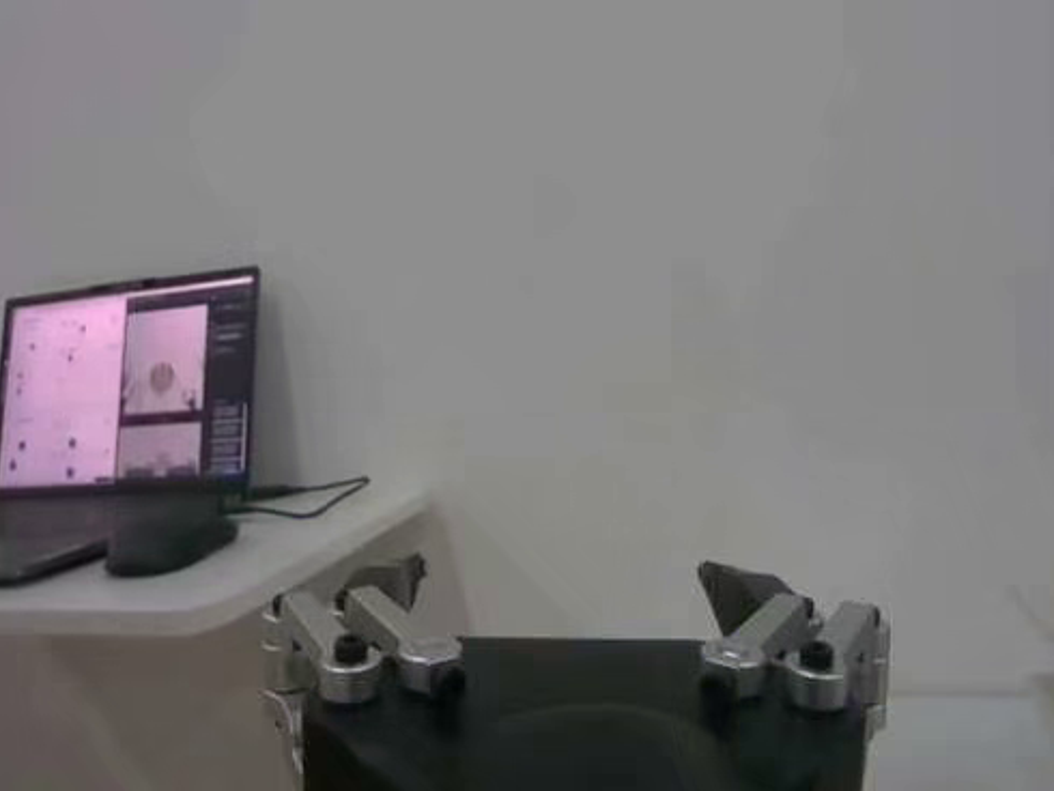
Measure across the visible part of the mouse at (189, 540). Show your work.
Real span ~ 9.5 cm
Opposite edges: (108, 554), (237, 532)
Apparent span = sqrt((237 - 108)**2 + (554 - 532)**2) = 131 px
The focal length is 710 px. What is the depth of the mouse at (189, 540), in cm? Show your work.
Distance = focal length * real span / apparent span = 710 * 9.5 / 131 = 51.5 cm
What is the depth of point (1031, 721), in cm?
56.6
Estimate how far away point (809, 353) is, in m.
0.640
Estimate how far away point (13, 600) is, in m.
0.469
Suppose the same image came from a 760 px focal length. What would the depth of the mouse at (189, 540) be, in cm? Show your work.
Distance = focal length * real span / apparent span = 760 * 9.5 / 131 = 55.1 cm
